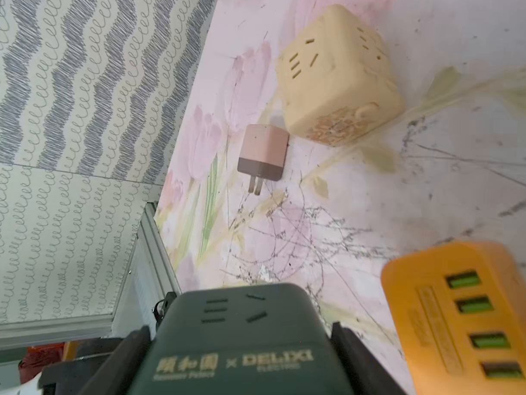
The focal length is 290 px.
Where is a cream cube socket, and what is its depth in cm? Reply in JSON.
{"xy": [334, 73], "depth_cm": 16.1}
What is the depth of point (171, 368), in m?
0.071
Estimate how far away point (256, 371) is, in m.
0.068
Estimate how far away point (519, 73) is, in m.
0.140
